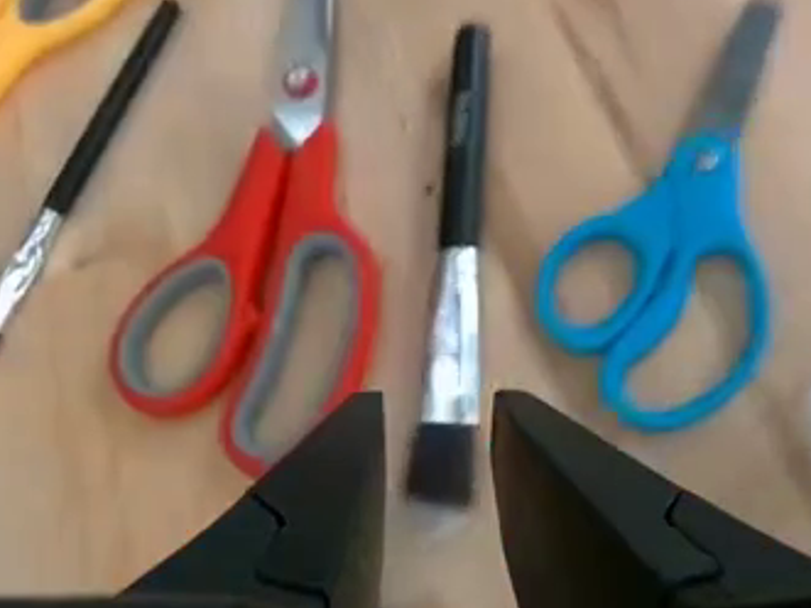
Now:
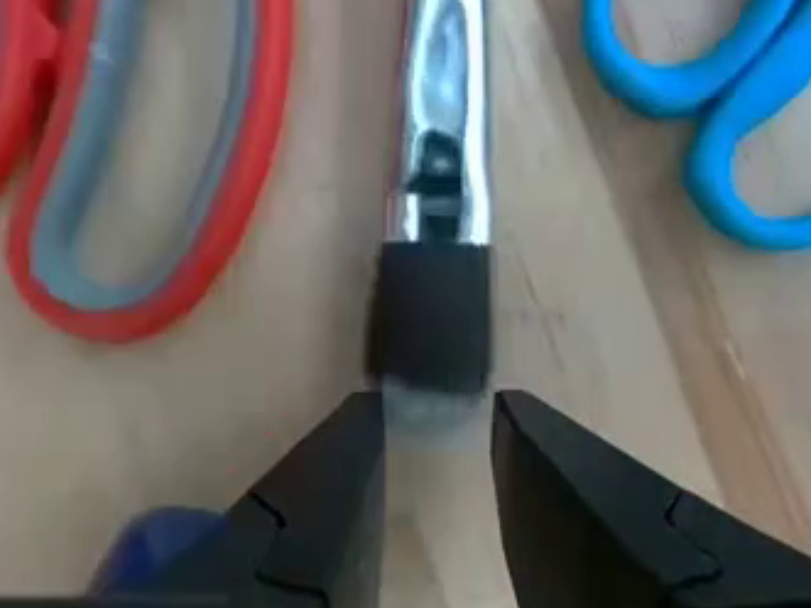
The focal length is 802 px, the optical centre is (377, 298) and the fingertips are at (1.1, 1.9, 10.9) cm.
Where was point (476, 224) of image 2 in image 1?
[472, 413]
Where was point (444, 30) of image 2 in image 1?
[456, 312]
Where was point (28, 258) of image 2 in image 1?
[230, 430]
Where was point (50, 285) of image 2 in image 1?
[240, 445]
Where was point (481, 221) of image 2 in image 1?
[475, 411]
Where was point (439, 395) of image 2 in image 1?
[452, 510]
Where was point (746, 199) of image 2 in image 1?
[635, 400]
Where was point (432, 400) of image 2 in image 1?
[448, 513]
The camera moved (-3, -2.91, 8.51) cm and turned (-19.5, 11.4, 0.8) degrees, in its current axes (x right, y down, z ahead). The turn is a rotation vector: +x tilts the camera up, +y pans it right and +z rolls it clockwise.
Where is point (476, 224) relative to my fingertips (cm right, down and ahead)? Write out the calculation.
Match in image 1: (472, 413)
Lens distortion: small
With the camera's turn undone = (472, 413) rotated by (19.5, -11.4, -0.8) degrees = (310, 136)
Parallax in x = 310 - 476 = -166 px
Pixels from centre = 310 - 377 = -67 px
Depth = (focal length * move right - pixels from centre * move ahead) / parallax = (802 * (-3) - (-67) * 8.51) / (-166) = (-2406 - (-570.17)) / (-166) = -1835.83 / (-166) = 11.1 cm
Right of the camera = (x - centre x) * depth / focal length = (476 - 377) * 11.1 / 802 = 1.4 cm
Down from the camera = (y - centre y) * depth / focal length = (224 - 298) * 11.1 / 802 = -1.0 cm
From the fingertips = (right, down, depth) - fingertips = (1.4, -1.0, 11.1) - (1.1, 1.9, 10.9) = (0.3, -2.9, 0.2) cm
Between the fingers? no
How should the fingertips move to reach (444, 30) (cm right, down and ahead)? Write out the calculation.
Match in image 1: (456, 312)
Lens distortion: small
With the camera's turn undone = (456, 312) rotated by (19.5, -11.4, -0.8) degrees = (292, 29)
Parallax in x = 292 - 444 = -152 px
Pixels from centre = 292 - 377 = -85 px
Depth = (focal length * move right - pixels from centre * move ahead) / parallax = (802 * (-3) - (-85) * 8.51) / (-152) = (-2406 - (-723.35)) / (-152) = -1682.65 / (-152) = 11.1 cm
Right of the camera = (x - centre x) * depth / focal length = (444 - 377) * 11.1 / 802 = 0.9 cm
Down from the camera = (y - centre y) * depth / focal length = (30 - 298) * 11.1 / 802 = -3.7 cm
From the fingertips = (right, down, depth) - fingertips = (0.9, -3.7, 11.1) - (1.1, 1.9, 10.9) = (-0.2, -5.6, 0.2) cm
Between the fingers? no
